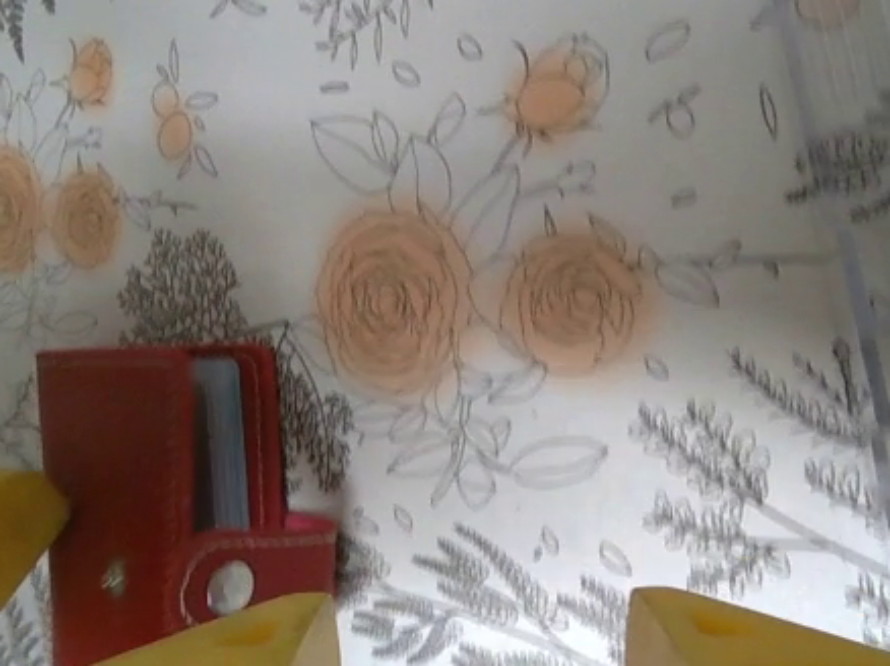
Question: If the jaws kept going straight ahead, would they pass within 1.9 in of the small red card holder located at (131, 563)?
A) No
B) Yes
Answer: A

Question: remaining end effector advance to the small red card holder?
A) 2 in
B) 3 in
Answer: B

